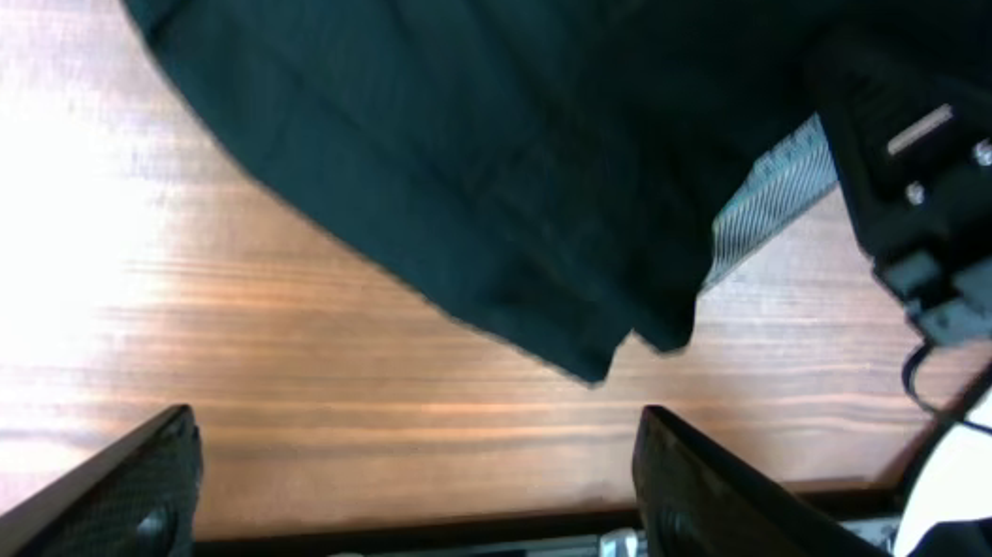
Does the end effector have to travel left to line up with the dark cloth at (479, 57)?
nope
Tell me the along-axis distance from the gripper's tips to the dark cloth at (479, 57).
16 cm
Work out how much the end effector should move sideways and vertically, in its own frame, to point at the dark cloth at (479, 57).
right: 2 cm / up: 3 cm
